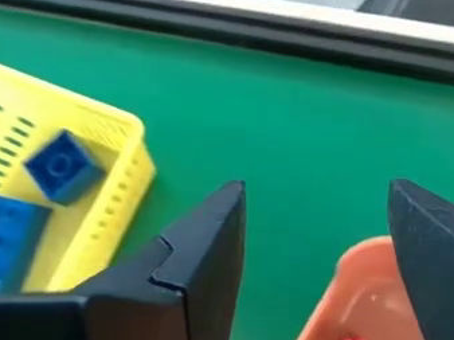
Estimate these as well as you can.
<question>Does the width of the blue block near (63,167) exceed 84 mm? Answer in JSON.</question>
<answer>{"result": false}</answer>
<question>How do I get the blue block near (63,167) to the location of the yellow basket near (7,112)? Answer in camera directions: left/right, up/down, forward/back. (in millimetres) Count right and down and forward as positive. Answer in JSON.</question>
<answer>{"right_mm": -39, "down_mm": -33, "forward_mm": 7}</answer>
